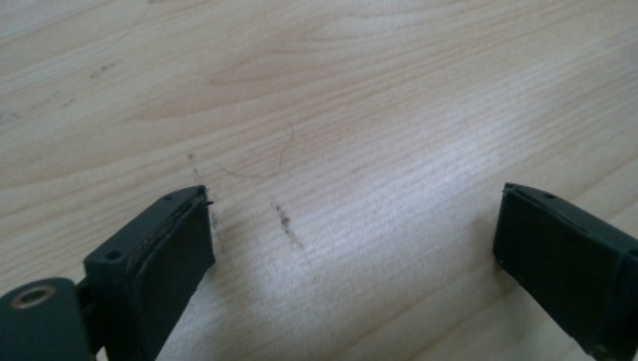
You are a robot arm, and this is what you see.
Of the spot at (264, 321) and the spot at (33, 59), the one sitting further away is the spot at (33, 59).
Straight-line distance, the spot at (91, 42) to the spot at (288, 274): 0.130 meters.
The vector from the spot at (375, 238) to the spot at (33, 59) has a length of 0.158 meters.
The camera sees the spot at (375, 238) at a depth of 0.103 meters.
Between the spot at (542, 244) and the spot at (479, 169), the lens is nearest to the spot at (542, 244).
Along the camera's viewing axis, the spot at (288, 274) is 0.102 meters out.
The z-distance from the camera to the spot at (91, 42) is 0.138 meters.
